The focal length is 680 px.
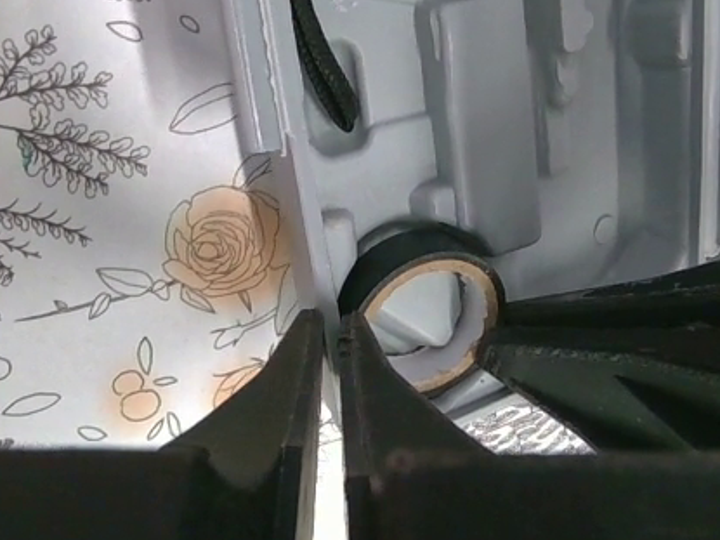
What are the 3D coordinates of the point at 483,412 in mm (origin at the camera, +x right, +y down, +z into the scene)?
(33, 38, 184)

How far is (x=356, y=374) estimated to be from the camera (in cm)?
10.6

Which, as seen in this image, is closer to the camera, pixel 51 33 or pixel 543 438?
pixel 51 33

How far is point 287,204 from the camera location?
0.142 m

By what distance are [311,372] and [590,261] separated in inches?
4.71

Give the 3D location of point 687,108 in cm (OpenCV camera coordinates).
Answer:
(8.6, -4.3, 17.7)

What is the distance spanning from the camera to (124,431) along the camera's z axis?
15.5cm

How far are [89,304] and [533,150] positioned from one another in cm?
10.9

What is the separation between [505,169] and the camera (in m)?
0.161

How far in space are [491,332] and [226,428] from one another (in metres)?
0.094

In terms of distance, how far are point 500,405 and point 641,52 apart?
0.102 meters

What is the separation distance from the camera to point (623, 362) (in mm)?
137

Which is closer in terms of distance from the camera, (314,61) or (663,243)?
(314,61)

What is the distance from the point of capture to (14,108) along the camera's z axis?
0.127 metres

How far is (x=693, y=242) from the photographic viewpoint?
0.190 m

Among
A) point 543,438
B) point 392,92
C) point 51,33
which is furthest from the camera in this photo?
point 543,438

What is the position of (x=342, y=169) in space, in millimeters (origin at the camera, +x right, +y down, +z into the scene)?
(-4, -22, 149)

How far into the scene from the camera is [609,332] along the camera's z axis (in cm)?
14.3

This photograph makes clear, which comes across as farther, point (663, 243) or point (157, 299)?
point (663, 243)

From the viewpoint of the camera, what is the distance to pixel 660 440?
0.146 metres

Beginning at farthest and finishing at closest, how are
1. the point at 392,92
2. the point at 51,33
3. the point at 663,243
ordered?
the point at 663,243, the point at 392,92, the point at 51,33

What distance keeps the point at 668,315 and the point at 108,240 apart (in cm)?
11.9

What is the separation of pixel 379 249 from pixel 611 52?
85 mm
